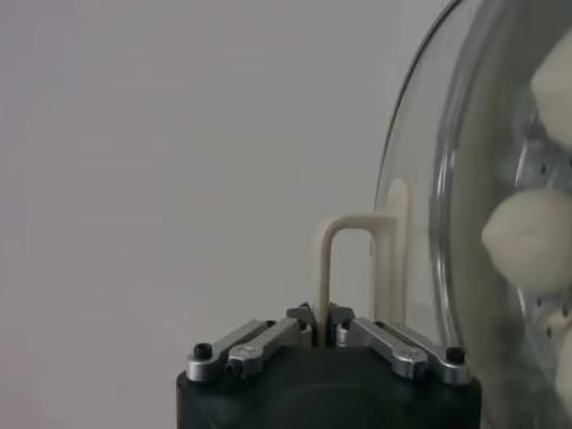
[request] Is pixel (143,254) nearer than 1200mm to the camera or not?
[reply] Yep.
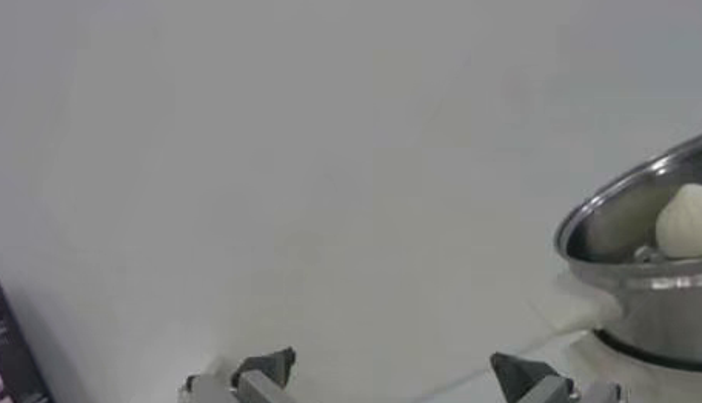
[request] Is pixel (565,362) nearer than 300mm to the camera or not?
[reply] Nope.
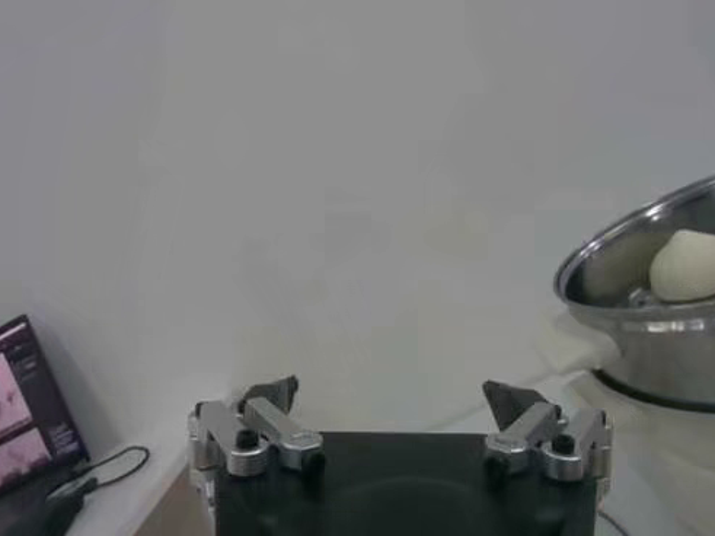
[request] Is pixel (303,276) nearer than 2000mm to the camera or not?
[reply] Yep.
